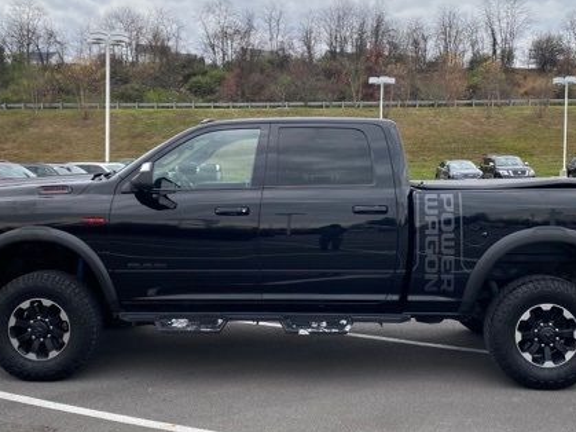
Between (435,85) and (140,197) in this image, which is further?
(435,85)

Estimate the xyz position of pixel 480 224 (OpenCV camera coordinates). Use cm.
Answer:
(143, 7, 519)

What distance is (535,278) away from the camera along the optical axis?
5.29 m

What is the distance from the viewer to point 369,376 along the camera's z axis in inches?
221

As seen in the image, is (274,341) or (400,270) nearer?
(400,270)

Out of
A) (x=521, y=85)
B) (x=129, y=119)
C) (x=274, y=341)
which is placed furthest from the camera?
(x=521, y=85)

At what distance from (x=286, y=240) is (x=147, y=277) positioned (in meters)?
1.09

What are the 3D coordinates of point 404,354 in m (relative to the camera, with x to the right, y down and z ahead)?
(1.05, 1.23, 6.29)

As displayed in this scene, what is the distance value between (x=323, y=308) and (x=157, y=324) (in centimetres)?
128

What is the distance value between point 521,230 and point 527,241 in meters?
0.10

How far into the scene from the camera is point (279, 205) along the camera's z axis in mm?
5270

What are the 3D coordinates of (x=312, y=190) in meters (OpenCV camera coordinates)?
(0.19, -0.19, 5.32)

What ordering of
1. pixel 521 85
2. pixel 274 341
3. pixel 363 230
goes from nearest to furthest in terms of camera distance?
pixel 363 230
pixel 274 341
pixel 521 85

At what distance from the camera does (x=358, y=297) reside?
5.32 m

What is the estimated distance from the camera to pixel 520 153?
165ft

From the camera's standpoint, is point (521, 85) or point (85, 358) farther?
point (521, 85)

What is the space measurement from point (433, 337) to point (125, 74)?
7682 centimetres

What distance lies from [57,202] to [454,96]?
59.9 m

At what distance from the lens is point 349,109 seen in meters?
61.2

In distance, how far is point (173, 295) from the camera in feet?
17.7

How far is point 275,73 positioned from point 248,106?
12.4 metres

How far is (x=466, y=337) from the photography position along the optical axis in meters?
6.87

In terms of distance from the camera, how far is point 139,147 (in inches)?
2070
